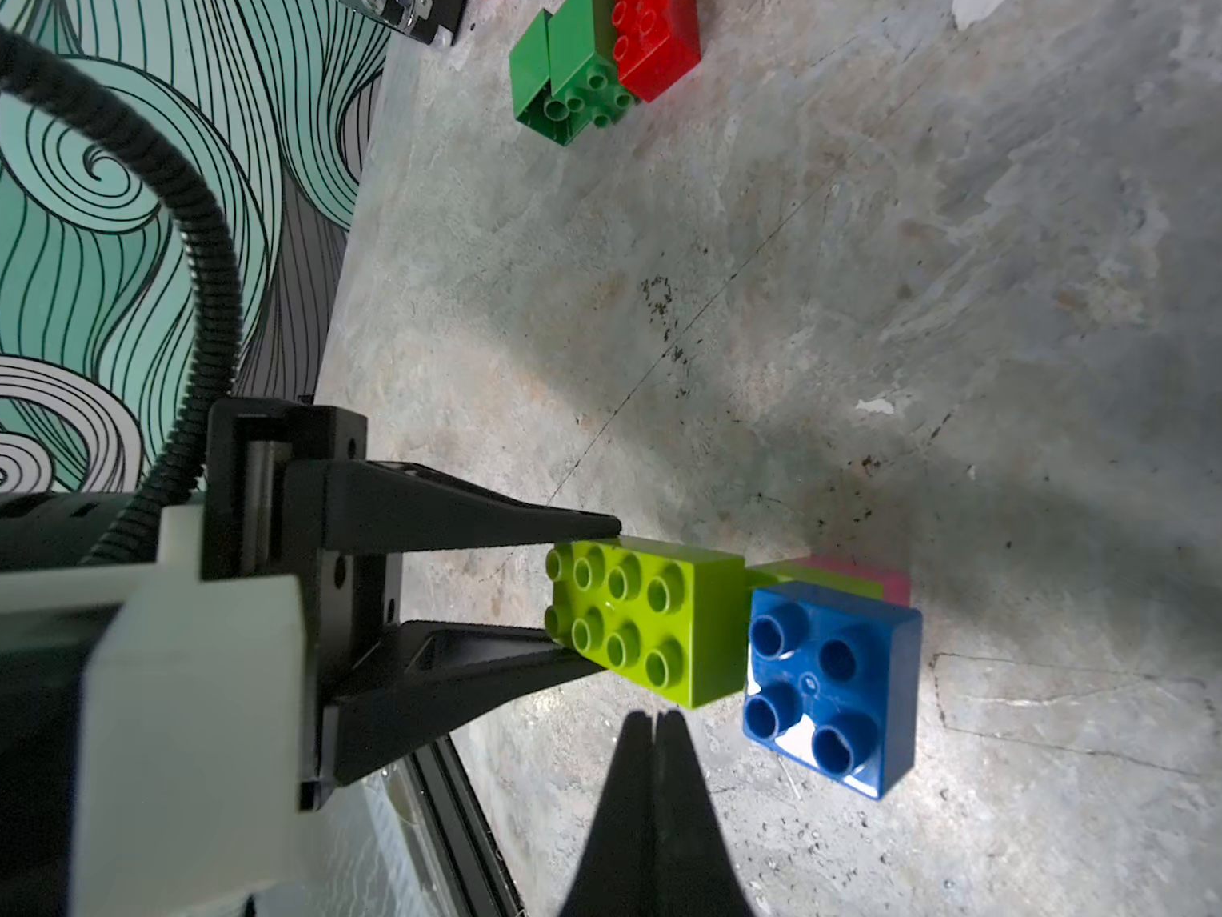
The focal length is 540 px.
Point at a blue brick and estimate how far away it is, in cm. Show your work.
Location: (832, 675)
Endpoints: (747, 684), (916, 696)
Apparent size = sqrt((916 - 747)^2 + (696 - 684)^2) = 169 px
Physical size: about 3.4 cm
Distance from the camera = focal length * physical size / apparent size = 540 * 3.4 / 169 = 10.9 cm
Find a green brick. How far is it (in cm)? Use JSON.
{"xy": [652, 602], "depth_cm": 13.4}
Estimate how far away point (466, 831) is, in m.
0.31
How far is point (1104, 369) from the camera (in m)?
0.13
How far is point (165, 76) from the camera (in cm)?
47.2
